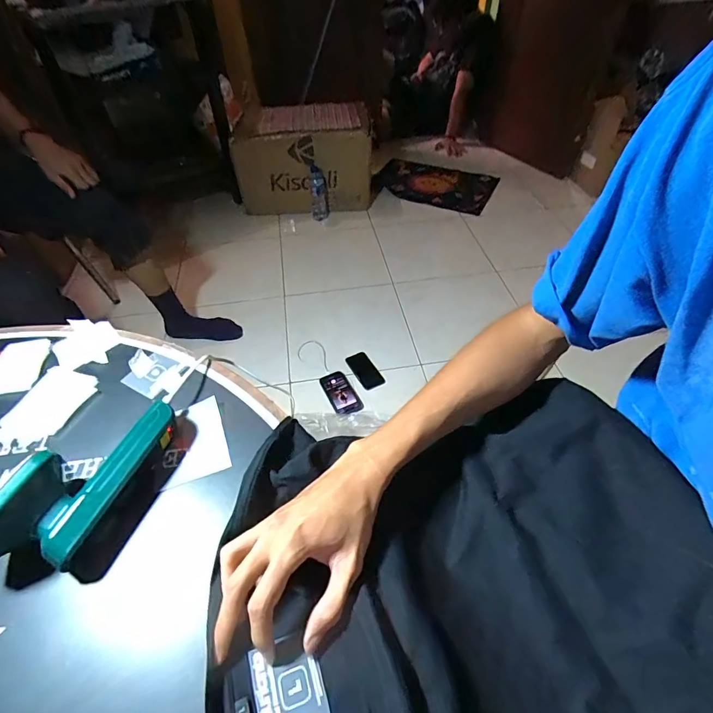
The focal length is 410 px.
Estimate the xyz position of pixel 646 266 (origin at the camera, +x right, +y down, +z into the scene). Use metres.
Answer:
(0.207, -0.064, 0.292)

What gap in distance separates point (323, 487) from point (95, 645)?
222 millimetres

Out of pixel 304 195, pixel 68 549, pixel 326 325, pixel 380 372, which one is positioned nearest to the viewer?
pixel 68 549

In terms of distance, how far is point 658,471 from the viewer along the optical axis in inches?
13.85

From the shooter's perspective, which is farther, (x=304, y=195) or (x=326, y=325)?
(x=304, y=195)

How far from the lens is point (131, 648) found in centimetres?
33.3

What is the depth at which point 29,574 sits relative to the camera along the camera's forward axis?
36.9cm

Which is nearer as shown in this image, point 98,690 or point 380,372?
point 98,690

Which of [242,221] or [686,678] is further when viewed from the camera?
[242,221]

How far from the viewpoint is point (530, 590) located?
13.86 inches

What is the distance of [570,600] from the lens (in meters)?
0.34

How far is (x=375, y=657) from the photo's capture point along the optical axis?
12.09 inches

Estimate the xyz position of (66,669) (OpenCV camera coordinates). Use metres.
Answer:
(-0.231, 0.249, 0.326)

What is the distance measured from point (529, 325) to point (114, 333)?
52.6 centimetres

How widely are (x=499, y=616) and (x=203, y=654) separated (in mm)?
245

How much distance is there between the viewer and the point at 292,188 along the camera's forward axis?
1.76m

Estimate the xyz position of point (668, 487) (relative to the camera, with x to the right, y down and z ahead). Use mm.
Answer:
(260, 109, 342)

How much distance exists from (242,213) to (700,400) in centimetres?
188.8

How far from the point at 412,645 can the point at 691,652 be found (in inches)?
7.99

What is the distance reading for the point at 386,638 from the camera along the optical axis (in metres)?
0.32

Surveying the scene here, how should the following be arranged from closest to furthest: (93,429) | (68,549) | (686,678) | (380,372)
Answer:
(686,678), (68,549), (93,429), (380,372)

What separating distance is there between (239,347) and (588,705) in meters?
1.21

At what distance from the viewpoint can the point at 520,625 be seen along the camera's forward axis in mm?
341
